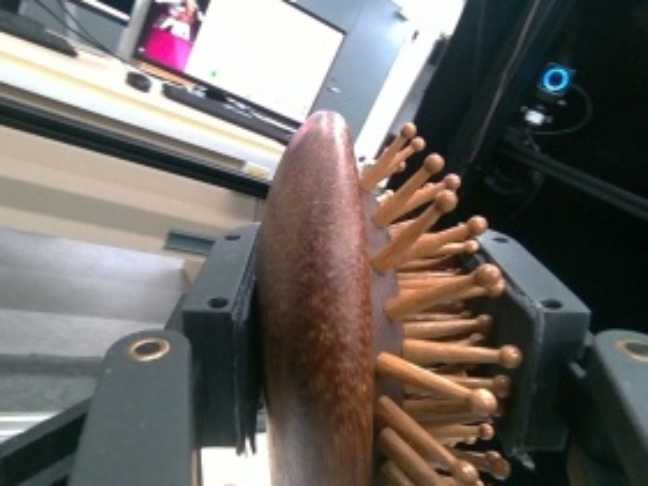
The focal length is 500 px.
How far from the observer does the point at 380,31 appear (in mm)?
4121

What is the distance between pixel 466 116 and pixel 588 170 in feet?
1.088

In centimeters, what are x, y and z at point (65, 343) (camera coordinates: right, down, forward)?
(-73.7, 28.7, 141.4)

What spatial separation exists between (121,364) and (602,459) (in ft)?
0.228

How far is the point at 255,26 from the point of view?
1.585 meters

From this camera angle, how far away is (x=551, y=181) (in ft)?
4.435

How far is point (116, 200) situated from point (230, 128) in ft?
1.234

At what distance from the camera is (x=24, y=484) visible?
0.063m

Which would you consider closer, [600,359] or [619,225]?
[600,359]

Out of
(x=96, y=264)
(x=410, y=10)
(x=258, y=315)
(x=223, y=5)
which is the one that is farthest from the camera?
(x=410, y=10)

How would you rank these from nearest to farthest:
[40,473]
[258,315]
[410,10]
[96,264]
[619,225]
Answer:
[40,473] → [258,315] → [619,225] → [96,264] → [410,10]

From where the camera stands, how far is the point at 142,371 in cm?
6.7

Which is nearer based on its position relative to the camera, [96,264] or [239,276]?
[239,276]

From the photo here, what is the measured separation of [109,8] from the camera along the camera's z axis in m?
1.409

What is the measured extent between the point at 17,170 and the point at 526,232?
1.318 meters

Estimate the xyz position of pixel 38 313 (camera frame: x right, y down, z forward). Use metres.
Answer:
(-0.851, 0.210, 1.470)

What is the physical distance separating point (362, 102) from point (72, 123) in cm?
372.4

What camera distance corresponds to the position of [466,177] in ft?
4.527

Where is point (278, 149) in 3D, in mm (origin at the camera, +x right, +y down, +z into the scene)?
(-136, -281, 1501)

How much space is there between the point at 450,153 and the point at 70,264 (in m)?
1.348

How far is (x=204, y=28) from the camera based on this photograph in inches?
60.00

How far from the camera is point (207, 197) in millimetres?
1427

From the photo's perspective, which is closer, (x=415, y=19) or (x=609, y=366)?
(x=609, y=366)
